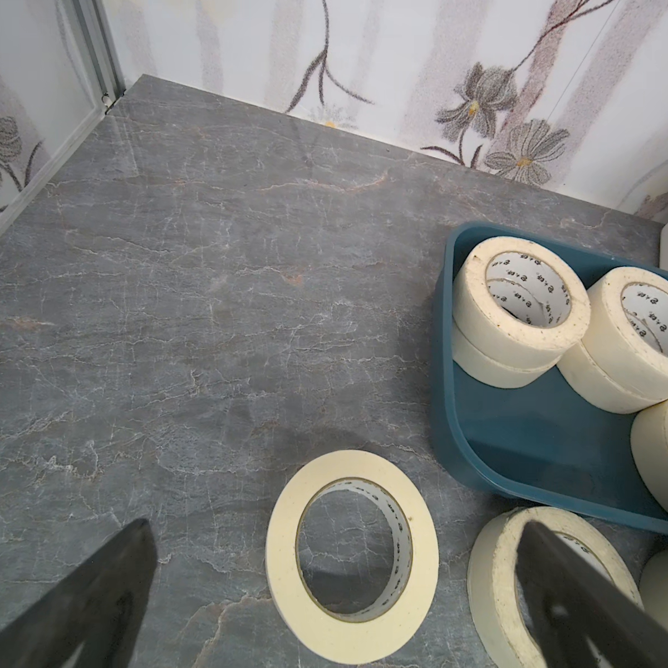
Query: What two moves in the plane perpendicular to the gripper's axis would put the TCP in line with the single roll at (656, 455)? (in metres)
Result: right: 0.290 / down: 0.156
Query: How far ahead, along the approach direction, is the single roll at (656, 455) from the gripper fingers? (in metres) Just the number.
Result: 0.187
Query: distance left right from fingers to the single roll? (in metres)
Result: right: 0.290
